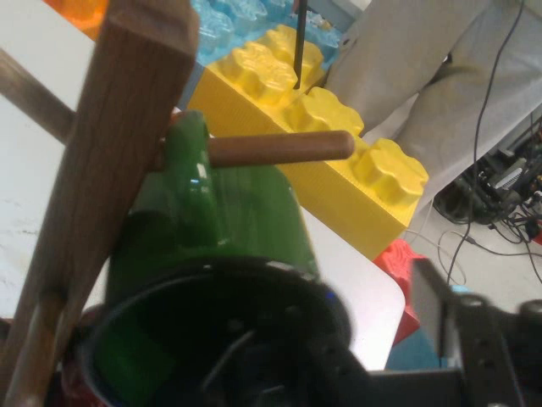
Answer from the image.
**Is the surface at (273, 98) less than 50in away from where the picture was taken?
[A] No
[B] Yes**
[B] Yes

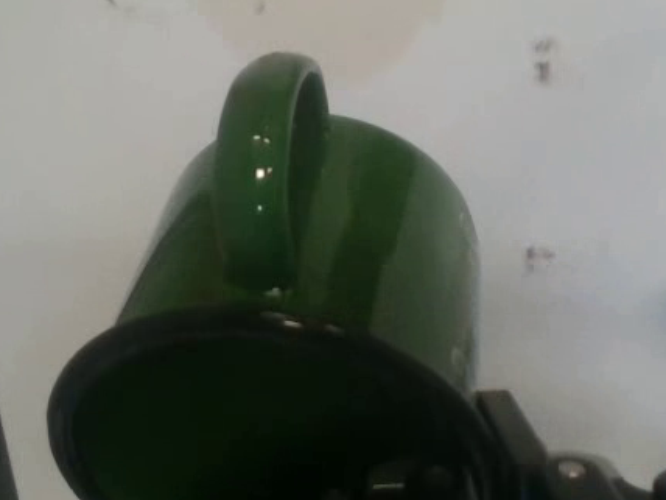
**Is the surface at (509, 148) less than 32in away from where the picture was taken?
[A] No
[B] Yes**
[B] Yes

